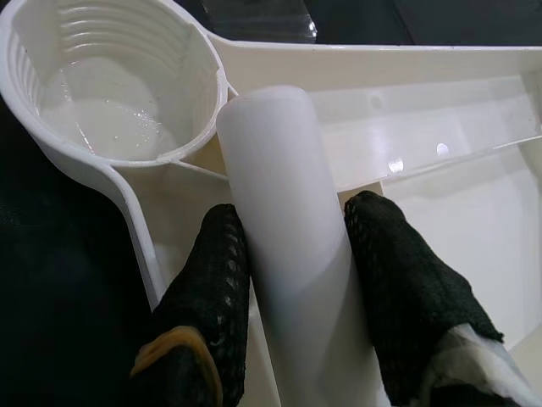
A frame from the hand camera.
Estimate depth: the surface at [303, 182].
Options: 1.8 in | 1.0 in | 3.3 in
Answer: 3.3 in
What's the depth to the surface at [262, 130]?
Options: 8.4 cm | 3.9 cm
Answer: 8.4 cm
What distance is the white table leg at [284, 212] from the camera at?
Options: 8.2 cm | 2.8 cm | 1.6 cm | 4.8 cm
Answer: 8.2 cm
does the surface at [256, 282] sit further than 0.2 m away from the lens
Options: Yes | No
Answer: No
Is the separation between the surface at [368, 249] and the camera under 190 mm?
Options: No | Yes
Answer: Yes
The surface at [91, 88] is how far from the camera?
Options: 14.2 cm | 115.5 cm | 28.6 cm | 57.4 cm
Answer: 14.2 cm
